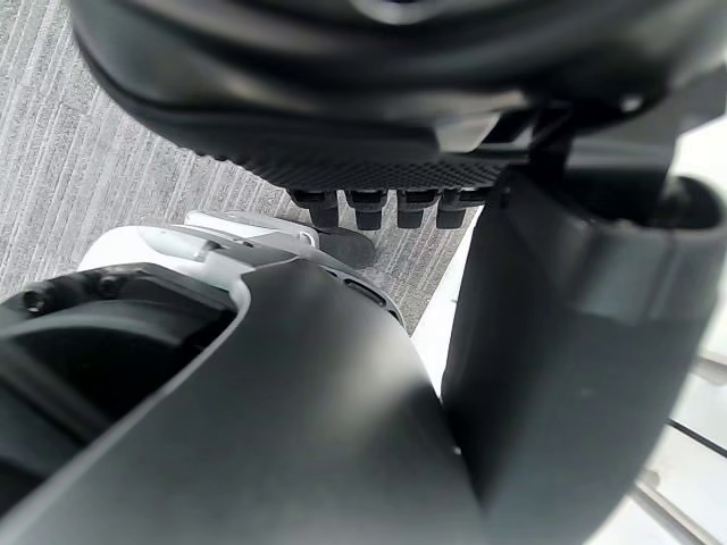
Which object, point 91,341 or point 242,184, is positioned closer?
point 91,341

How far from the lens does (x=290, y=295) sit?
97mm

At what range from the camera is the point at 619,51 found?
0.136 ft

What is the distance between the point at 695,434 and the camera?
162mm

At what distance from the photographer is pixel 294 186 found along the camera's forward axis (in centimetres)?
8.8

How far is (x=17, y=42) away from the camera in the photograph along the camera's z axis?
541mm

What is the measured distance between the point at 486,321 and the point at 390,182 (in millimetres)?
40

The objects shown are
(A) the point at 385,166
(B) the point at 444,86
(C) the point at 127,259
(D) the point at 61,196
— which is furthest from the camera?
(D) the point at 61,196

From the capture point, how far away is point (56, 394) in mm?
61

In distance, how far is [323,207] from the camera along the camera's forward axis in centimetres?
13.0

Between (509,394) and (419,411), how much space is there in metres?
0.03

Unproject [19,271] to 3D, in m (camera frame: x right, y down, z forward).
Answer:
(-0.647, -0.034, 0.597)

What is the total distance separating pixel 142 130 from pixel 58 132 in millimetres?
140

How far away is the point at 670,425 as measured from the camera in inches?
6.87

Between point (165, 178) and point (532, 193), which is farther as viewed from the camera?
point (165, 178)

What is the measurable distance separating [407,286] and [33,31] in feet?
2.59

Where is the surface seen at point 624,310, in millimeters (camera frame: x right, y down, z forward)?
(32, 3, 44)

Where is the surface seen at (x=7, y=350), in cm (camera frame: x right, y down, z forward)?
(-6.9, 1.1, 6.1)

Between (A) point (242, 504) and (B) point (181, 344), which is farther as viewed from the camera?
(B) point (181, 344)

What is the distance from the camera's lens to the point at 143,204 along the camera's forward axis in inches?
23.86

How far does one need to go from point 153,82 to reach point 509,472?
84mm

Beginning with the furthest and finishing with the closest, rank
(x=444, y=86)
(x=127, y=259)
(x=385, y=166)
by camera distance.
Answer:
(x=127, y=259) → (x=385, y=166) → (x=444, y=86)

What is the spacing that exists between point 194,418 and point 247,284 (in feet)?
0.15
